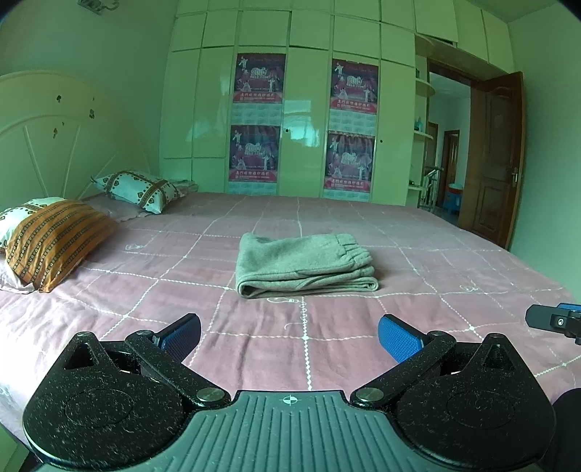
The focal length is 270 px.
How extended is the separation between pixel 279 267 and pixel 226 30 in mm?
2188

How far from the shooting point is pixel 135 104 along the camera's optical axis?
4.696 ft

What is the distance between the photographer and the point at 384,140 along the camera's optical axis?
2.018m

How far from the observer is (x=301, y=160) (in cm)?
206.4

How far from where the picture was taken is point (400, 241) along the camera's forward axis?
88.4cm

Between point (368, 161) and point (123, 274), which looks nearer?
point (123, 274)

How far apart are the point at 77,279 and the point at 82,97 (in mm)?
1076

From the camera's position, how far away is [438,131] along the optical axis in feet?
17.568

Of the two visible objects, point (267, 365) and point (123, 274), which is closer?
point (267, 365)

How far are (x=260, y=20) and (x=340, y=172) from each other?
4.868 ft

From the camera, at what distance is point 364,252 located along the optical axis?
595mm

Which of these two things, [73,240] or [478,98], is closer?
[73,240]

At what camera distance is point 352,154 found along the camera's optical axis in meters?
2.055

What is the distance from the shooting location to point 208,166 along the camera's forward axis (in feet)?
6.723

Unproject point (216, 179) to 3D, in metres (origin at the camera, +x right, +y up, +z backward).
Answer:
(-0.589, 0.587, -2.091)

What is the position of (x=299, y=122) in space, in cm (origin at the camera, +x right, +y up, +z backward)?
(7.3, 101.5, -195.9)

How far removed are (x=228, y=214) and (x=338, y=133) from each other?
1353 millimetres

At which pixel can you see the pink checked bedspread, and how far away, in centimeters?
(417, 254), 77.8 centimeters
